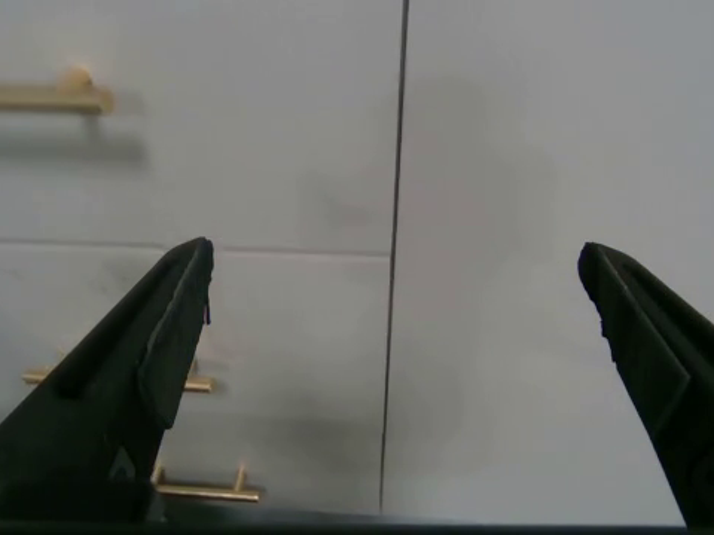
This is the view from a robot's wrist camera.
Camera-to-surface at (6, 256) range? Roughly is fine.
34 centimeters.
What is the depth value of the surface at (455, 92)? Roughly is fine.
25 centimeters.
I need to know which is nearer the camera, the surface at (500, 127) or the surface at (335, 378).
The surface at (500, 127).
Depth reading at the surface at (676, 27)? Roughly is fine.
22 centimeters.
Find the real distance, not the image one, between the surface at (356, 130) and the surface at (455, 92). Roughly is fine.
6 centimeters.
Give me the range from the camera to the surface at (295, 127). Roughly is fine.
26 centimeters.
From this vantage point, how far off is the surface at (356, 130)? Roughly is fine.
27 centimeters.
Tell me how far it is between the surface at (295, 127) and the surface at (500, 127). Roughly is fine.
11 centimeters.
